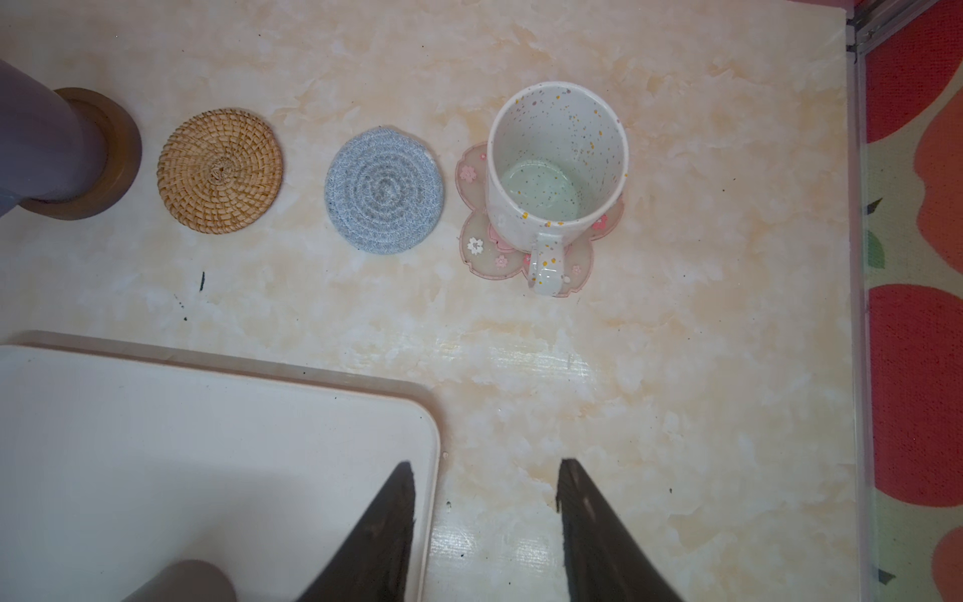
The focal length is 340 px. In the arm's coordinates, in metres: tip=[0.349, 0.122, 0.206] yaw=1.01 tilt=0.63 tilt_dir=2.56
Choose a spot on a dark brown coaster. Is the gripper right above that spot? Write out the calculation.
Dark brown coaster: at (119, 151)
Where the gripper would land: (479, 391)
Error right in the picture: about -0.314 m
Error up in the picture: about 0.191 m
Picture right, in the arm's axes = (cos(yaw), sin(yaw)) = (cos(1.01), sin(1.01)) = (0.532, 0.847)
Picture up, in the arm's axes = (-sin(yaw), cos(yaw)) = (-0.847, 0.532)
Move = error right * picture right + error up * picture up = -0.314 * (0.532, 0.847) + 0.191 * (-0.847, 0.532) = (-0.329, -0.164) m
New position = tip + move = (0.349, 0.122) + (-0.329, -0.164) = (0.020, -0.042) m
Length of the move = sqrt((-0.329)^2 + (-0.164)^2) = 0.368 m
Lined up (within 0.02 m)? 0.368 >= 0.02, so no
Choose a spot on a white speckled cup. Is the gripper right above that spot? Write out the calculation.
White speckled cup: at (557, 156)
Where the gripper would land: (479, 391)
Error right in the picture: about 0.066 m
Error up in the picture: about 0.184 m
Picture right, in the arm's axes = (cos(yaw), sin(yaw)) = (cos(1.01), sin(1.01)) = (0.532, 0.847)
Picture up, in the arm's axes = (-sin(yaw), cos(yaw)) = (-0.847, 0.532)
Move = error right * picture right + error up * picture up = 0.066 * (0.532, 0.847) + 0.184 * (-0.847, 0.532) = (-0.121, 0.154) m
New position = tip + move = (0.349, 0.122) + (-0.121, 0.154) = (0.228, 0.276) m
Length of the move = sqrt((-0.121)^2 + 0.154^2) = 0.196 m
Lined up (within 0.02 m)? 0.196 >= 0.02, so no
